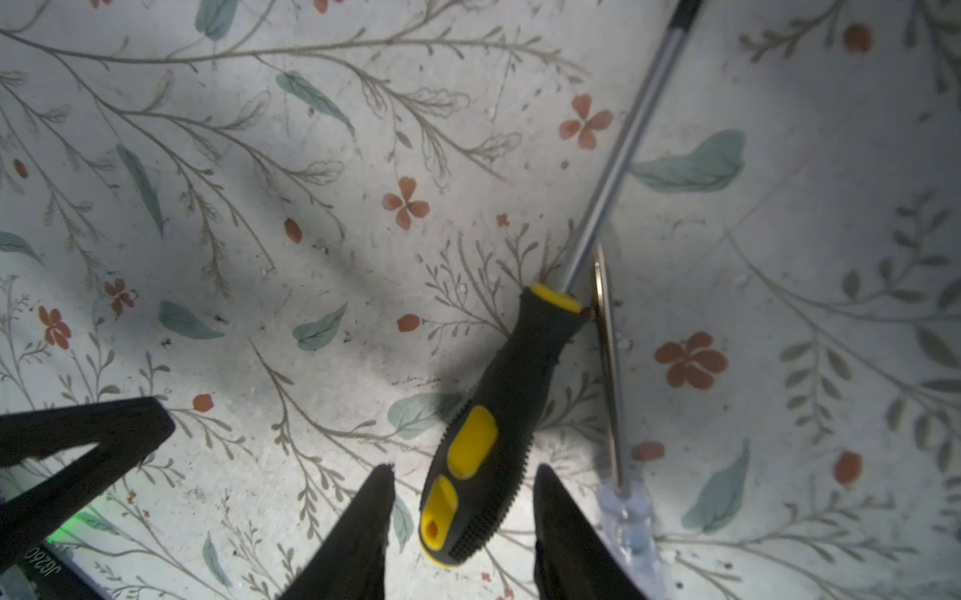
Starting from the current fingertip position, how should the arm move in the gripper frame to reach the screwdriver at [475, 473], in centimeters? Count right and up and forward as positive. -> (+0.4, +0.5, +0.0)
